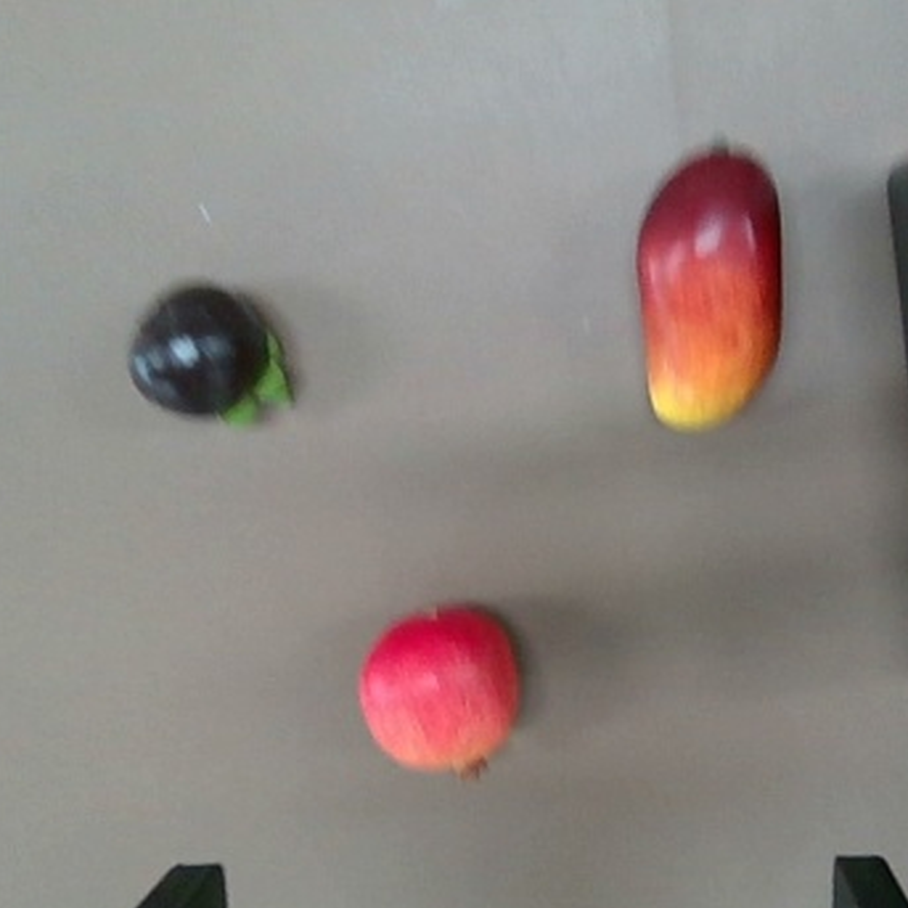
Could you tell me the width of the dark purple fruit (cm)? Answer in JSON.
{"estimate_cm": 5.3}
